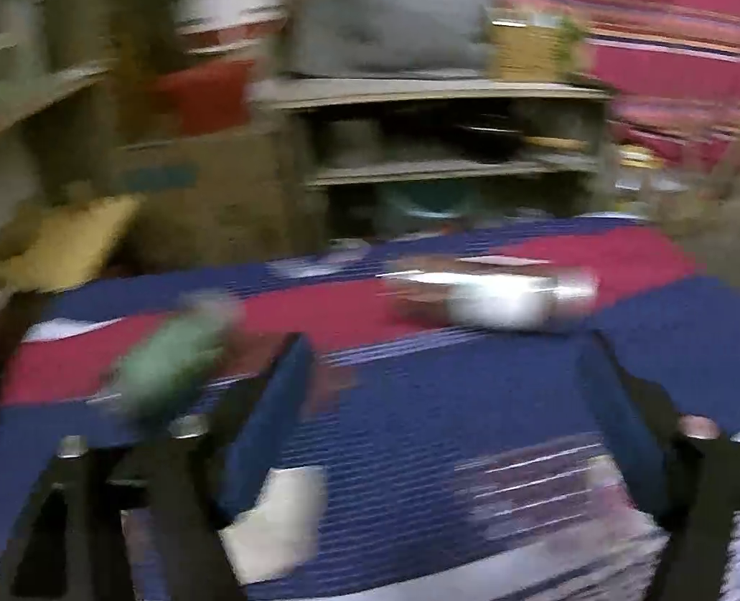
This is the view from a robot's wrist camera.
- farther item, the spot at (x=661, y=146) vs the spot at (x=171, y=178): the spot at (x=661, y=146)
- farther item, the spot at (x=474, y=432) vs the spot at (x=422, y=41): the spot at (x=422, y=41)
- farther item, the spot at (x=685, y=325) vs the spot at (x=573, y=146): the spot at (x=573, y=146)
